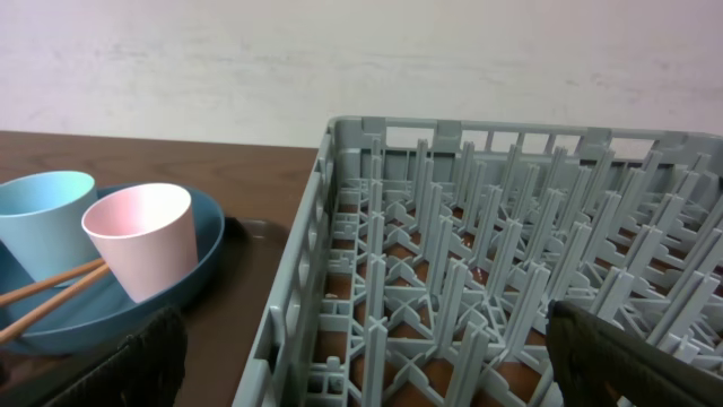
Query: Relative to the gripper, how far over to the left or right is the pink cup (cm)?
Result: 15.2 centimetres left.
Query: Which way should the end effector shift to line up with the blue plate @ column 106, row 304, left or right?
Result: Left.
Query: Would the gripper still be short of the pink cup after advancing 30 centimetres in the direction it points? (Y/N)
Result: N.
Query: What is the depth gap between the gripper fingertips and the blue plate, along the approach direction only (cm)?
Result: 17.0 centimetres.
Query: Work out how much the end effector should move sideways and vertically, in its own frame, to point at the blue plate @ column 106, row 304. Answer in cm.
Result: 21.4 centimetres left; 13.6 centimetres down.
